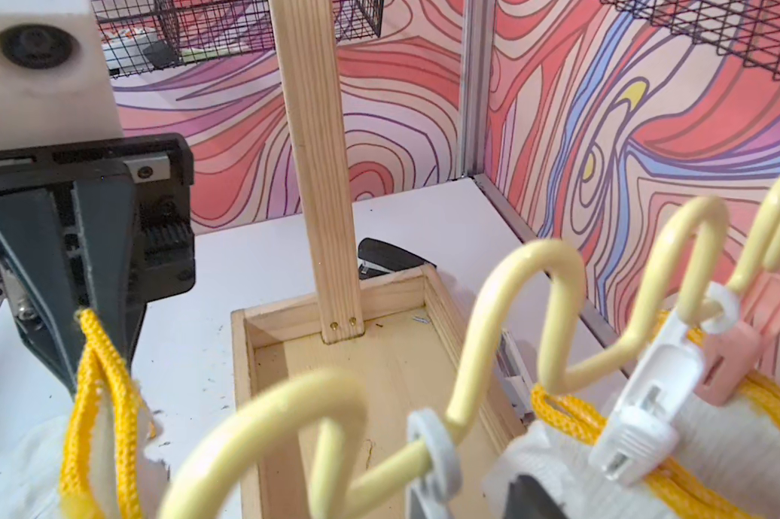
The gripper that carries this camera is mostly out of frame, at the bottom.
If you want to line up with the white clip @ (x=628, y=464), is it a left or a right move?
right
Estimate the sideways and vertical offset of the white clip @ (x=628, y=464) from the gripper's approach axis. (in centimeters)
right: 8.5 cm / down: 5.3 cm
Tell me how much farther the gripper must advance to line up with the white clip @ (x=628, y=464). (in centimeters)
5.2 cm
